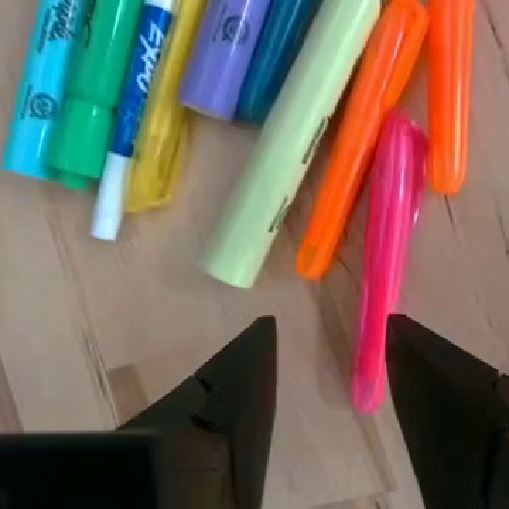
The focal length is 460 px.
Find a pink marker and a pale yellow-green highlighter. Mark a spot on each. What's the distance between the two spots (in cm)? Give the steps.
Pink marker: at (382, 255), depth ≈ 13.5 cm
Pale yellow-green highlighter: at (287, 142), depth ≈ 13.6 cm
Difference in the image plane ≈ 4.3 cm
Depth difference = 13.6 - 13.5 = 0.1 cm
Distance = √(difference in the image plane² + depth difference²) = √(4.3² + 0.1²) = 4.3 cm
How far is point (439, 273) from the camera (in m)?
0.140
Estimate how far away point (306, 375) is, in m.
0.151
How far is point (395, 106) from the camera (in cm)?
13.7
